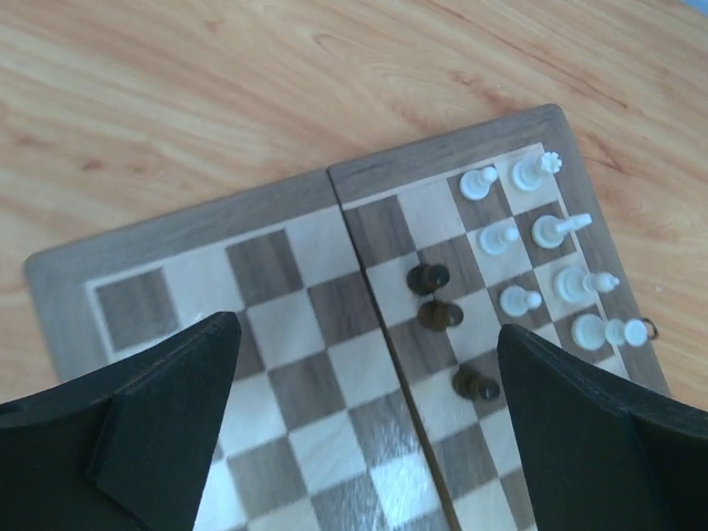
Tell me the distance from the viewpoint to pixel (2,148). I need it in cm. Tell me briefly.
Close to 23.8 cm.

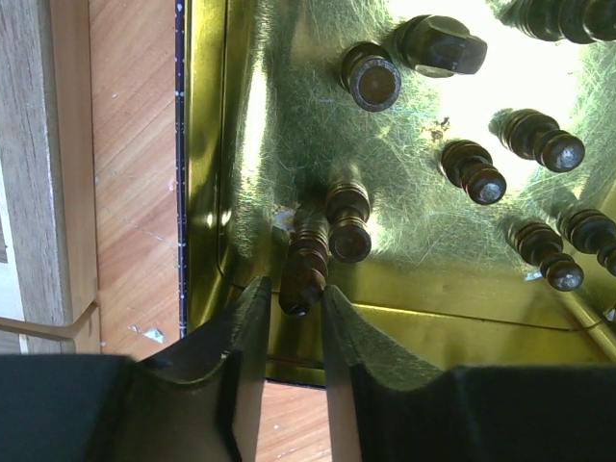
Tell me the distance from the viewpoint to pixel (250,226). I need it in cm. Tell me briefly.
Close to 16.6 cm.

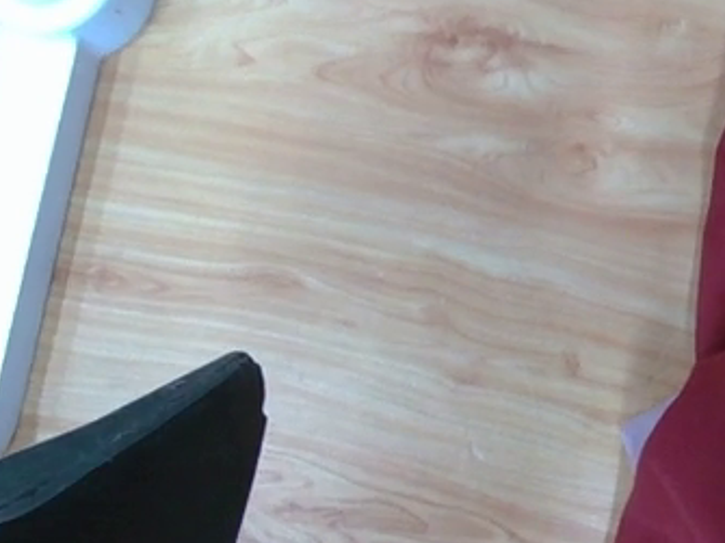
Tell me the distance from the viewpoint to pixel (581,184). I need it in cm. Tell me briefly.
Close to 33.7 cm.

